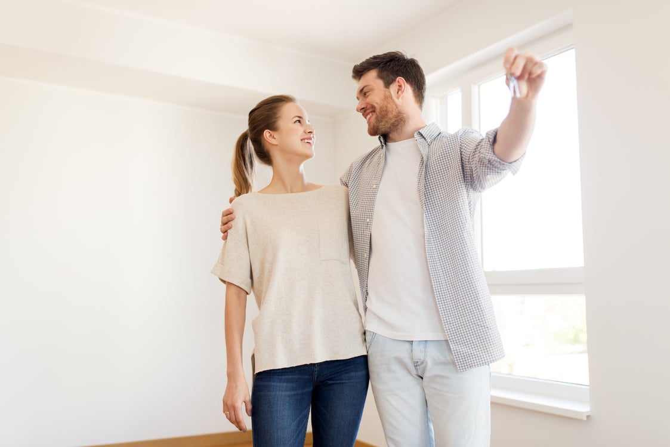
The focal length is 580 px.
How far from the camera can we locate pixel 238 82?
356cm

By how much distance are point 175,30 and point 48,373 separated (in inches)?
82.2

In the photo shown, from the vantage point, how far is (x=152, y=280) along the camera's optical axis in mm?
3631

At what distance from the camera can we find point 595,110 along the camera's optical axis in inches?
93.1

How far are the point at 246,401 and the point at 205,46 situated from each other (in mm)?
2552

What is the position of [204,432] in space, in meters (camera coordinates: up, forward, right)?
(-1.32, 3.70, -0.82)

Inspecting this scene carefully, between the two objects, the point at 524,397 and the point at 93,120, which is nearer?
the point at 524,397

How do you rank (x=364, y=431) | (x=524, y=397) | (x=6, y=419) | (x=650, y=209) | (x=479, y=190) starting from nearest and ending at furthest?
(x=479, y=190)
(x=650, y=209)
(x=524, y=397)
(x=6, y=419)
(x=364, y=431)

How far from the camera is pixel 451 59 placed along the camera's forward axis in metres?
3.21

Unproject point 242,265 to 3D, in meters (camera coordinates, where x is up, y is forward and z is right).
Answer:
(-0.12, 1.59, -0.25)

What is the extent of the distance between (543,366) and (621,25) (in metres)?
1.55

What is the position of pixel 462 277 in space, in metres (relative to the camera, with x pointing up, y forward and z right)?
(-0.13, 1.45, 0.32)

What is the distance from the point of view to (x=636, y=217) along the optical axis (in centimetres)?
218

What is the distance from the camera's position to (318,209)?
1.65 meters

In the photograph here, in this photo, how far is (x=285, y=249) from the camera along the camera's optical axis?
1.55 m

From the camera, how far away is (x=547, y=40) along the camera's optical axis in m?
2.79

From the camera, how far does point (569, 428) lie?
2383 mm

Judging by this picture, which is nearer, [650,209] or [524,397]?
[650,209]

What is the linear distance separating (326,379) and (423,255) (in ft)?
1.33

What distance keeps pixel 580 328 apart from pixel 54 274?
9.26 ft

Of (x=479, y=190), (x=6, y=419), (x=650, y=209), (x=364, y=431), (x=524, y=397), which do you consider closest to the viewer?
(x=479, y=190)

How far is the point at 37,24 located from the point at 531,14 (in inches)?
97.5

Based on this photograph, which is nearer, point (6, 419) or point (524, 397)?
point (524, 397)
